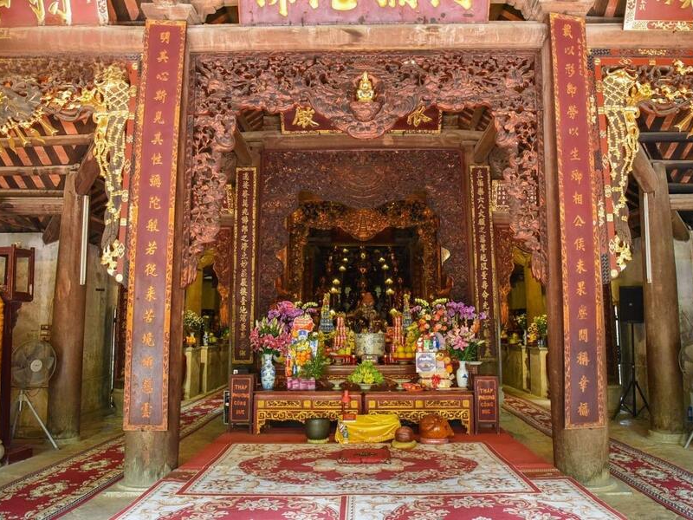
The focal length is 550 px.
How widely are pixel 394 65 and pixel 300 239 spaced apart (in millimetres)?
4777

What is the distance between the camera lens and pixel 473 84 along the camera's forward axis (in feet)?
14.5

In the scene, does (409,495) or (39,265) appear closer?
(409,495)

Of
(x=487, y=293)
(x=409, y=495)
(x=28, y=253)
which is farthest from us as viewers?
(x=487, y=293)

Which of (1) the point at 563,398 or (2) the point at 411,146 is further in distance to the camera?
(2) the point at 411,146

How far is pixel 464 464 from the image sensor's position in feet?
14.4

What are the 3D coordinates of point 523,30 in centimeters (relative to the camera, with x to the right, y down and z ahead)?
(140, -181, 433)

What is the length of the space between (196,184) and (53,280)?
3.87 m

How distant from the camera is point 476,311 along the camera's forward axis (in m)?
7.02

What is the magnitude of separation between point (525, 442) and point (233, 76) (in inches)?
175

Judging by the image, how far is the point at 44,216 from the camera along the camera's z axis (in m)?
7.07

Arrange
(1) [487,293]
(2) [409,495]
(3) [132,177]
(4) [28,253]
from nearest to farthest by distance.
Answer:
(2) [409,495]
(3) [132,177]
(4) [28,253]
(1) [487,293]

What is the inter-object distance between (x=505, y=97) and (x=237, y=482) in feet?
11.8

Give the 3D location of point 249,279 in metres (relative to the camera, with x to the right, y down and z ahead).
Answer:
(-1.25, 0.25, 7.09)

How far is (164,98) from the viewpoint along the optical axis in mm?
4290

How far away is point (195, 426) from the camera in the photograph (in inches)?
261

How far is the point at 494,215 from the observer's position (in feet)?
25.0

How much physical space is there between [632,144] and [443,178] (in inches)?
129

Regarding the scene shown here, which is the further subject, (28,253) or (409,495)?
(28,253)

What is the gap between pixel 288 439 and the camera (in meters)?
5.41

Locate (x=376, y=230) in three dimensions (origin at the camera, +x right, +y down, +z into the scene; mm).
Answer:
(491, -476, 9023)

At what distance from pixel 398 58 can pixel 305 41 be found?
761mm

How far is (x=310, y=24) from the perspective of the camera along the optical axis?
4.40 m
